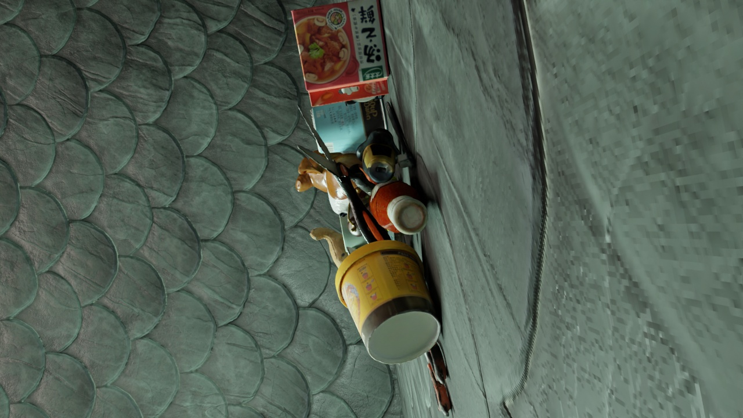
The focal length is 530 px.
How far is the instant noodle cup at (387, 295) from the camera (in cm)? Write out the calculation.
Edges: (362, 246), (420, 356)
Actual span parallel to the image plane ≈ 15.5 cm
Span in pixels = √((420 − 362)² + (356 − 246)²) = 124 px
Distance from the camera = focal length × actual span ÷ span in pixels = 530 × 15.5 ÷ 124 = 66.2 cm
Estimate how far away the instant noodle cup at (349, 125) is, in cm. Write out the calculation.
Edges: (312, 123), (388, 123)
Actual span parallel to the image plane ≈ 12.9 cm
Span in pixels = 388 − 312 = 76 px
Distance from the camera = focal length × actual span ÷ span in pixels = 530 × 12.9 ÷ 76 = 90.0 cm
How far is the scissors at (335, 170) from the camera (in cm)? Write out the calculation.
Edges: (298, 106), (388, 239)
Actual span parallel to the image plane ≈ 21.1 cm
Span in pixels = √((388 − 298)² + (239 − 106)²) = 161 px
Distance from the camera = focal length × actual span ÷ span in pixels = 530 × 21.1 ÷ 161 = 69.5 cm
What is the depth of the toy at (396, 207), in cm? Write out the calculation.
Edges: (398, 180), (398, 233)
Actual span parallel to the image plane ≈ 8.2 cm
Span in pixels = 233 − 180 = 53 px
Distance from the camera = focal length × actual span ÷ span in pixels = 530 × 8.2 ÷ 53 = 82.0 cm
